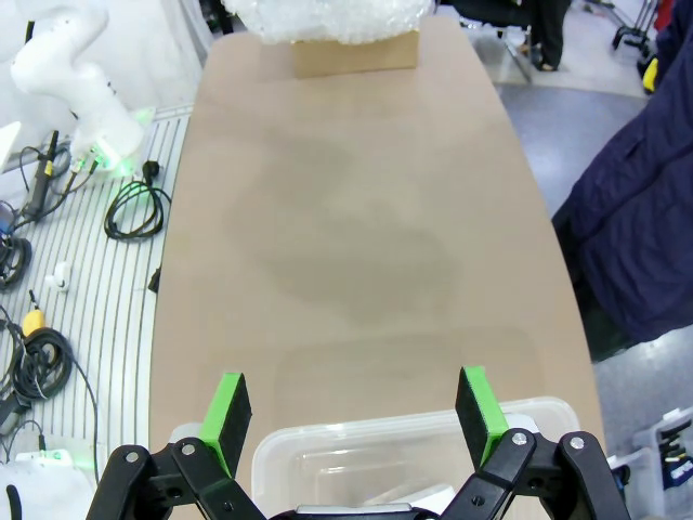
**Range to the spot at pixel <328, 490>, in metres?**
0.414

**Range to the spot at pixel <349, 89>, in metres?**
0.697

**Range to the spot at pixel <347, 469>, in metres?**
0.425

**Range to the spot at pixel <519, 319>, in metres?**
0.489

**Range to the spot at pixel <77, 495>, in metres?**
0.469

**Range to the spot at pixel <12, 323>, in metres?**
0.641

